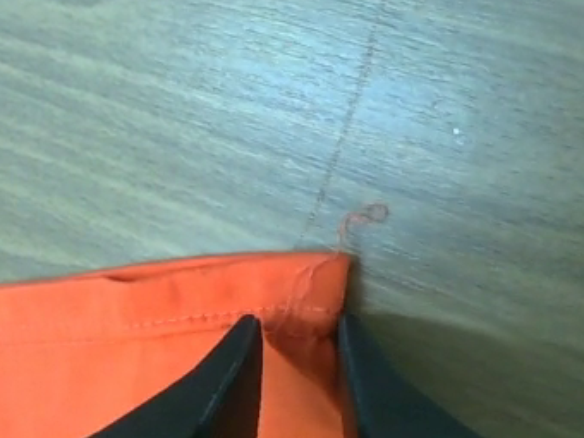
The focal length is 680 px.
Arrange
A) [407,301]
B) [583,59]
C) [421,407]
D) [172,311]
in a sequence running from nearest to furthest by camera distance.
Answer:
1. [421,407]
2. [583,59]
3. [407,301]
4. [172,311]

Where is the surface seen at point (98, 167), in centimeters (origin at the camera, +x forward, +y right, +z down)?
(18.3, -5.1, -1.4)

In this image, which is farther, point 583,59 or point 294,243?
point 294,243

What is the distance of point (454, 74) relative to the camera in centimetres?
13.5

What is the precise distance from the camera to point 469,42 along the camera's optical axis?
13.3 centimetres

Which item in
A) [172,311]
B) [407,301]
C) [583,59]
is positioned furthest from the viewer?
[172,311]

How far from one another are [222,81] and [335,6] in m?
0.033

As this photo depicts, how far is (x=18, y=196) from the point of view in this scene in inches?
7.83

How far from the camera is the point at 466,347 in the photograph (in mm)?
139

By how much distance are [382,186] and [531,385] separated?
5.1 centimetres

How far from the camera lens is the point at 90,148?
18.4 cm

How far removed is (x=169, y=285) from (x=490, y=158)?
85mm

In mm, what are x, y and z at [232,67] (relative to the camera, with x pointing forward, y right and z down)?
(160, -14, -35)

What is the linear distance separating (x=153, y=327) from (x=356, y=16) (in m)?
0.091

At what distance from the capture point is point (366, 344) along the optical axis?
126mm

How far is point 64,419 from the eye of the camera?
0.194 m

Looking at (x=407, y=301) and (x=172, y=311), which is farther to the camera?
(x=172, y=311)

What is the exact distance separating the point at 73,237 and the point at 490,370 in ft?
0.384

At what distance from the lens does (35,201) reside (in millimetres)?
196

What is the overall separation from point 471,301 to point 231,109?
71 millimetres

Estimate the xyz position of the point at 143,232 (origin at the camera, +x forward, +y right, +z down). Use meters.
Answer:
(0.177, -0.038, 0.004)

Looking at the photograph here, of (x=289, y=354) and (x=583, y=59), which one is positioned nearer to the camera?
(x=583, y=59)

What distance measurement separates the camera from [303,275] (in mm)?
153
